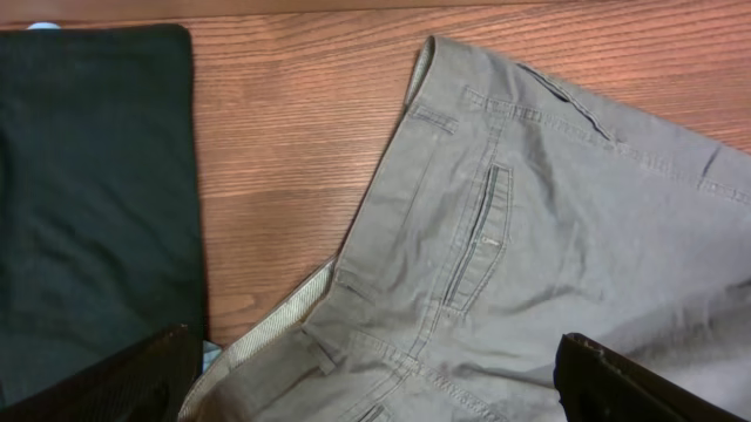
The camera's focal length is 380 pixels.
Q1. Advance the TCP 40 cm along its approach direction: would it remain short of the grey cloth at pixel x=554, y=218?
(a) No
(b) Yes
A1. (a)

Q2. How far do the arm's fingertips sit from the black garment at pixel x=102, y=251?
(a) 94.2 cm
(b) 30.3 cm
(c) 53.4 cm
A2. (b)

Q3. Do we move right or left to line up with the grey cloth at pixel x=554, y=218?
(a) right
(b) left
A3. (a)

